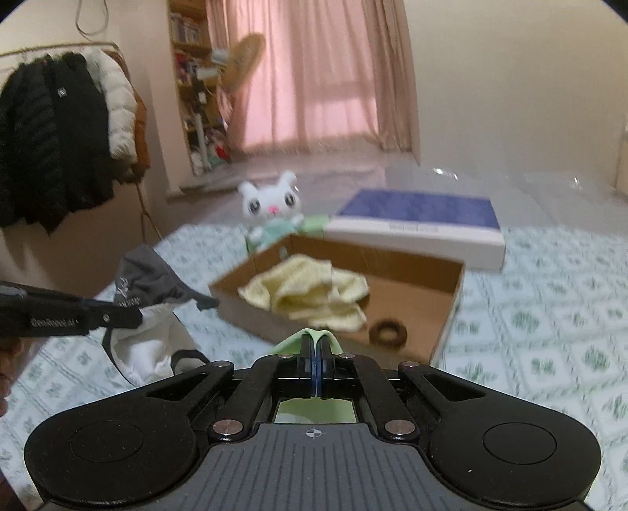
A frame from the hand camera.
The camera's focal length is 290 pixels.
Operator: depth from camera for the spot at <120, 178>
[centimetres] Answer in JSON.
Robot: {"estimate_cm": 97.7}
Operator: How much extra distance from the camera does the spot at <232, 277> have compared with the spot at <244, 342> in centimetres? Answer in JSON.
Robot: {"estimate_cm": 6.3}
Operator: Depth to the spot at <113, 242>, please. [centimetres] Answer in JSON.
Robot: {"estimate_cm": 134.3}
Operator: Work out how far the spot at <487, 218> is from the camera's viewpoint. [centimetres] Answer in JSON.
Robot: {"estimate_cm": 52.7}
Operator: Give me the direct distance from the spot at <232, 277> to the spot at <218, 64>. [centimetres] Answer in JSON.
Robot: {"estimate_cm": 163.5}
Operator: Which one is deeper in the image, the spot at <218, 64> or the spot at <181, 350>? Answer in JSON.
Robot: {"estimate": "spot at <218, 64>"}
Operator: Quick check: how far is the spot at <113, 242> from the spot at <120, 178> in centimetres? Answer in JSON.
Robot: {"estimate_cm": 52.7}
